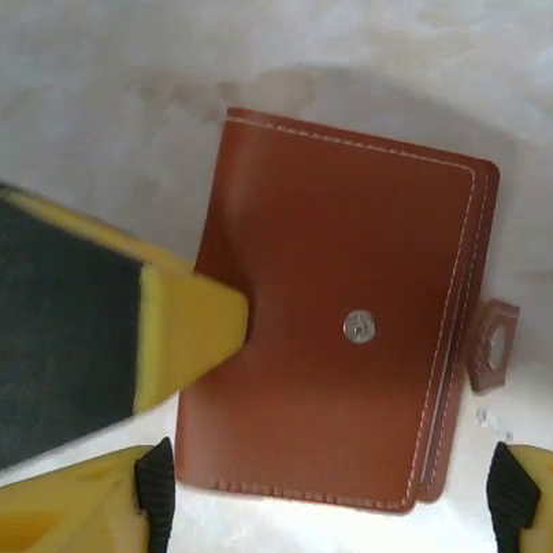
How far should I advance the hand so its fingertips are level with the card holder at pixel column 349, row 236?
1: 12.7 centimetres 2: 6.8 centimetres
2

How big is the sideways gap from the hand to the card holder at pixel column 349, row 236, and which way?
0.6 centimetres right

